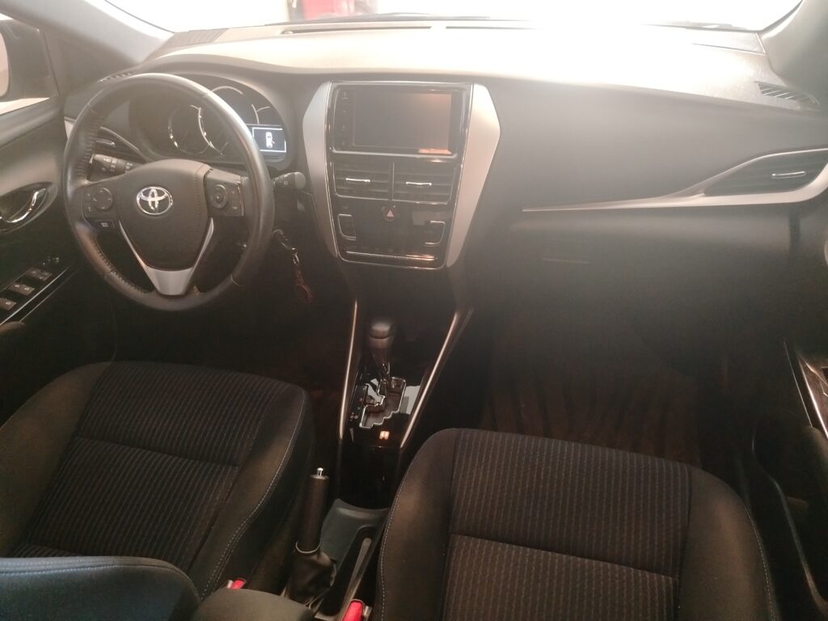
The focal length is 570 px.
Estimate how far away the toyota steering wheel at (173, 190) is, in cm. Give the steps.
Endpoints: (167, 74), (167, 312)
Real span: about 39.2 cm
Apparent span = 312 - 74 = 238 px
Distance = focal length * real span / apparent span = 570 * 39.2 / 238 = 93.9 cm
